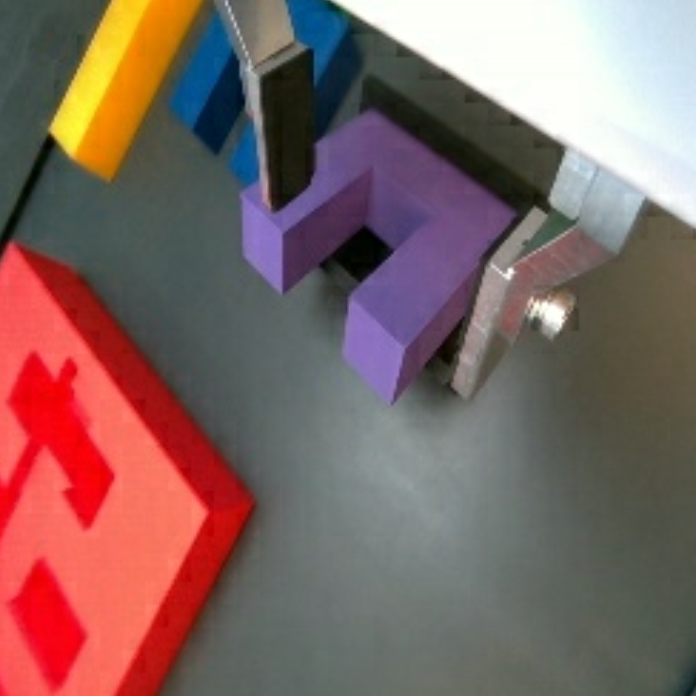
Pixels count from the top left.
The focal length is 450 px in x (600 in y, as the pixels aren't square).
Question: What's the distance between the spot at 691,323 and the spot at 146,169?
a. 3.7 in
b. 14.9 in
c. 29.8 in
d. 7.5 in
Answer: b

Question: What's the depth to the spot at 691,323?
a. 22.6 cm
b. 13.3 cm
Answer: a

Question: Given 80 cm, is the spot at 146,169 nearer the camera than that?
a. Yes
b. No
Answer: a

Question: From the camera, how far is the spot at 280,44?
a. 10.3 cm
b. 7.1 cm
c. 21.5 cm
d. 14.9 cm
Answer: d

